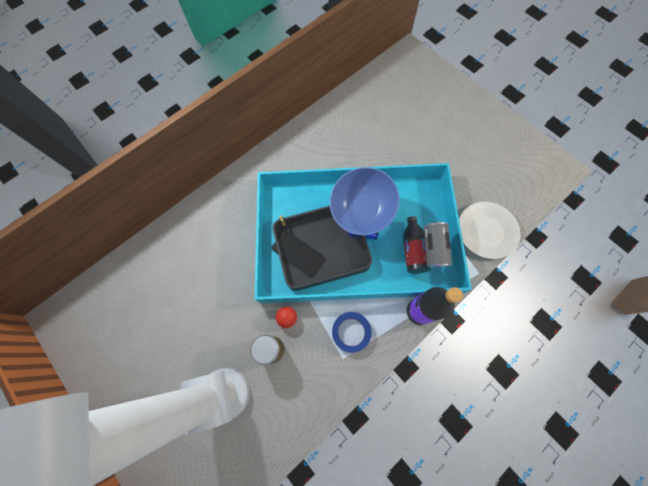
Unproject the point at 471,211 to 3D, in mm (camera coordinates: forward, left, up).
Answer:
(1052, -468, 99)

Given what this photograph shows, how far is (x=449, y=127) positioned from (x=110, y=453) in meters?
1.228

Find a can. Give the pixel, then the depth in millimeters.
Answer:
[437, 245], 906 millimeters

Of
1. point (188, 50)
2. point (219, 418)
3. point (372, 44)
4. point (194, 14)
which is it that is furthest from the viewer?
point (188, 50)

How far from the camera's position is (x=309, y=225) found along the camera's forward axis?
3.475 ft

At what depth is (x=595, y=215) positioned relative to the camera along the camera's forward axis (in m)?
1.822

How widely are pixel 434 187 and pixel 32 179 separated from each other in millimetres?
2292

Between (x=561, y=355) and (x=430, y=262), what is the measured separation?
1.200m

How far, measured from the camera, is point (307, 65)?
104.4 centimetres

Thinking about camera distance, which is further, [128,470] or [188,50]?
[188,50]

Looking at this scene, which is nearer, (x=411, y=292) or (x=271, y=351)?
(x=271, y=351)

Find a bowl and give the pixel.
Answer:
(364,201)

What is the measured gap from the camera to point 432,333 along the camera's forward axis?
1.649 m

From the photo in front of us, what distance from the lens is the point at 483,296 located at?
1700 mm

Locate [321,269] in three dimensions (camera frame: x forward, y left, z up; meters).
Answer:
(1.013, 0.006, -0.080)

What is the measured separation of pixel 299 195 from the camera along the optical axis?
1.097 meters

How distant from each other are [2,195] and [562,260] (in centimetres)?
317.4

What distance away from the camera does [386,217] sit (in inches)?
38.42

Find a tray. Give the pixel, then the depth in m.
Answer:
(326,242), 1.040 m

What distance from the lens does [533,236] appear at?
70.59 inches
